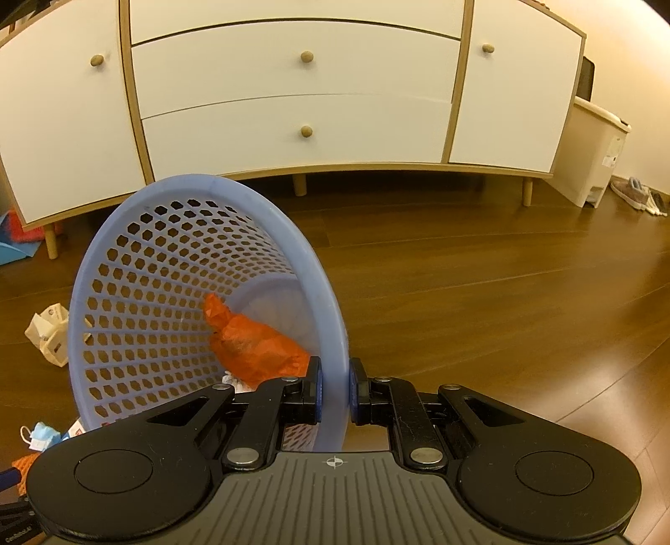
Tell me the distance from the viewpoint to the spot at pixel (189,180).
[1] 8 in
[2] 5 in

[2] 5 in

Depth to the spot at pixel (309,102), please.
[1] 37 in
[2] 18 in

[2] 18 in

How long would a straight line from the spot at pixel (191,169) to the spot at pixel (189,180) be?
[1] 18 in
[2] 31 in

[1] 18 in

